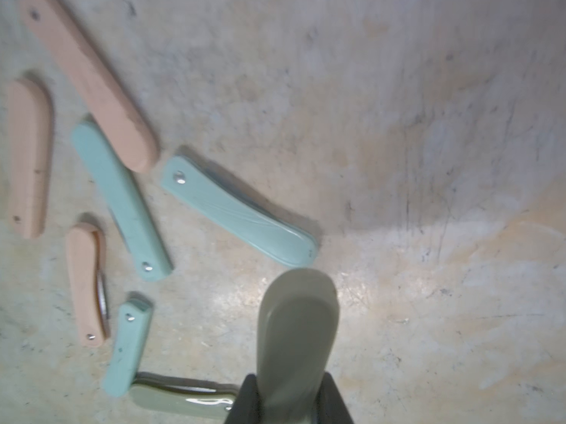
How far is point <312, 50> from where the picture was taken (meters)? 0.12 m
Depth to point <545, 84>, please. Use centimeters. 11 cm
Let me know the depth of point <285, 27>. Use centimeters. 13 cm
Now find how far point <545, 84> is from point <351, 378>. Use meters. 0.17 m
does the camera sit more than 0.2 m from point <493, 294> no
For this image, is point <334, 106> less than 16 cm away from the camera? yes
